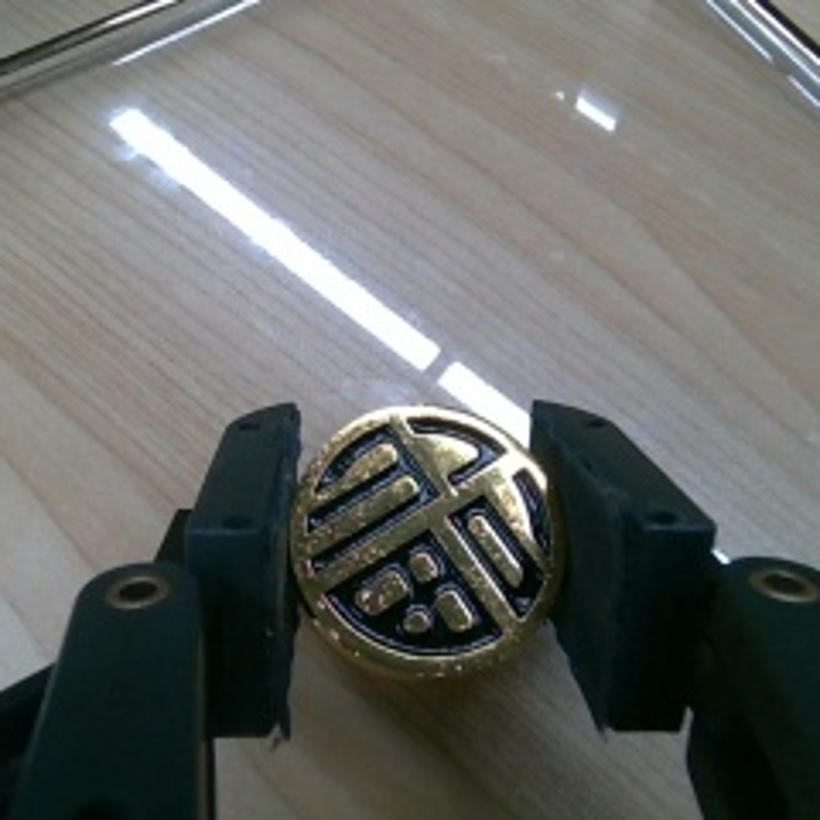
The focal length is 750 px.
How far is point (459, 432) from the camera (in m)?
0.087
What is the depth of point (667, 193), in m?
0.142
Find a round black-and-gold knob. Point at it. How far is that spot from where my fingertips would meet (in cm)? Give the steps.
Where the fingertips would meet: pixel (409, 453), depth: about 11.2 cm
Round black-and-gold knob: pixel (425, 531), depth: about 8.3 cm
Ahead = object depth - fingertip depth = 8.3 - 11.2 = -2.9 cm
Right of the fingertips: about 0.0 cm
Down from the fingertips: about 0.7 cm
Distance = sqrt(ahead^2 + right^2 + down^2) = sqrt((-2.9)^2 + 0.0^2 + 0.7^2) = 3.0 cm
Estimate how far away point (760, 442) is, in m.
0.123
